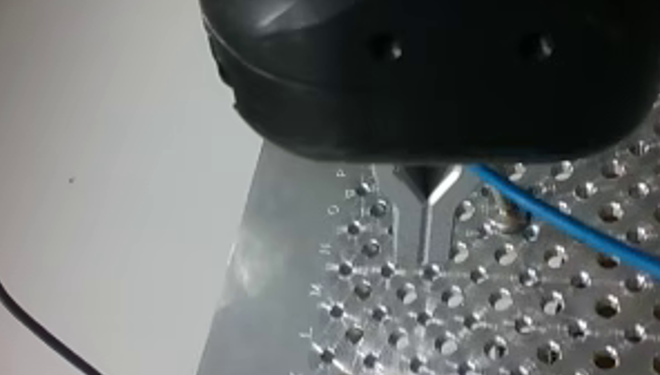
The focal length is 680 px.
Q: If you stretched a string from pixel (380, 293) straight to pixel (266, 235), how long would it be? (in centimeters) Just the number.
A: 6.9
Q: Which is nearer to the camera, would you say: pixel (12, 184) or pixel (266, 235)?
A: pixel (266, 235)
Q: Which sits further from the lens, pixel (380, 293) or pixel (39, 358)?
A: pixel (39, 358)
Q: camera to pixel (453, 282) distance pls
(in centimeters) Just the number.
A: 28.5
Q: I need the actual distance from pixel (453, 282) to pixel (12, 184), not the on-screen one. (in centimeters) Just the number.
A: 143.0
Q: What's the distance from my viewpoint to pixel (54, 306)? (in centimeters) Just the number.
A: 130.4
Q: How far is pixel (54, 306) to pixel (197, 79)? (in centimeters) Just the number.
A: 53.0
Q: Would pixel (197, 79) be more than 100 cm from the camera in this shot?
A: yes
